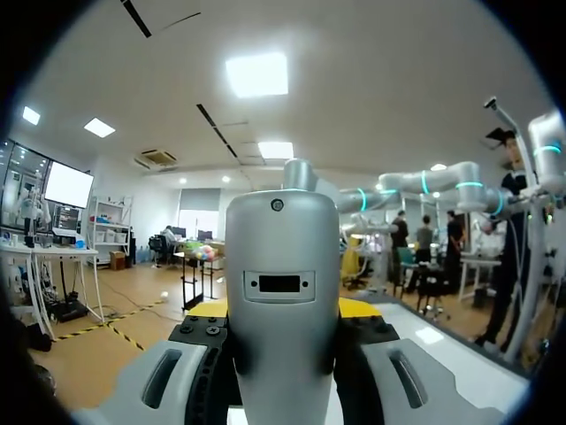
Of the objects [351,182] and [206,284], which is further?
[351,182]

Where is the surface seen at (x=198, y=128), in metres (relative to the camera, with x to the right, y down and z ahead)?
(-1.413, -1.435, 2.485)

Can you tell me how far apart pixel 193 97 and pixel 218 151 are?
1.622 m

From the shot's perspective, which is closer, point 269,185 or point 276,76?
point 276,76

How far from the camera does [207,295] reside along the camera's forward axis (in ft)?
8.417

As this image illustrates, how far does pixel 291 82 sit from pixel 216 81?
0.841m

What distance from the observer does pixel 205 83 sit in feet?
5.096

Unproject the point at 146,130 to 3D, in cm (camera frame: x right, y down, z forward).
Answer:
(-235.7, -148.0, 220.0)

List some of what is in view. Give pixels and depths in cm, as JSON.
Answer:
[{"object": "probe", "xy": [281, 293], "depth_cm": 6.6}]

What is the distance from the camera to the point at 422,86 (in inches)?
49.73

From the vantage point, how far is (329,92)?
1.771m

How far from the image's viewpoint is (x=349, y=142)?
288.5 centimetres

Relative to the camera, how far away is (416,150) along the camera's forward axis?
2.642 meters

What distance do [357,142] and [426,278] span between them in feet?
7.734

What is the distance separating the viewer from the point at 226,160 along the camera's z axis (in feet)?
12.571

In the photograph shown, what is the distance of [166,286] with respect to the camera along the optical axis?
8.784 ft

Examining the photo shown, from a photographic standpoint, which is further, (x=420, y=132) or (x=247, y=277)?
(x=420, y=132)

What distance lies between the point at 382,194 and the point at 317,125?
2.156 m
